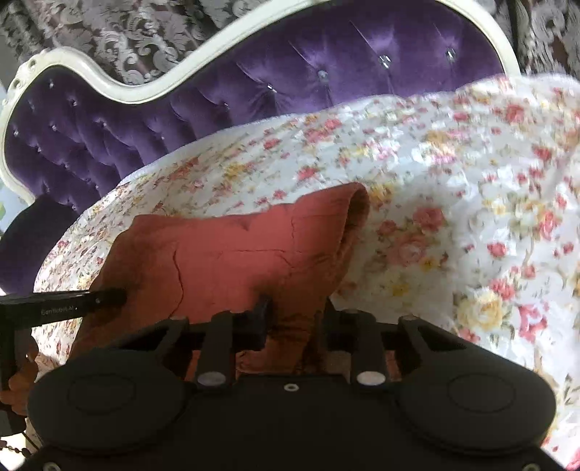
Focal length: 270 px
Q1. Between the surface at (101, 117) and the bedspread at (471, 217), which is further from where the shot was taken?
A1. surface at (101, 117)

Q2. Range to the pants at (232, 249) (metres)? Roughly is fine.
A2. 0.18

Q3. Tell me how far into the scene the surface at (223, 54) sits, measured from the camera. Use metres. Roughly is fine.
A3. 0.40

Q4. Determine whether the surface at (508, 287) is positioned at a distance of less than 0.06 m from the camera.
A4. No.

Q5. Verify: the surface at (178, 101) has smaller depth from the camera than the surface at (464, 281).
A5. No.

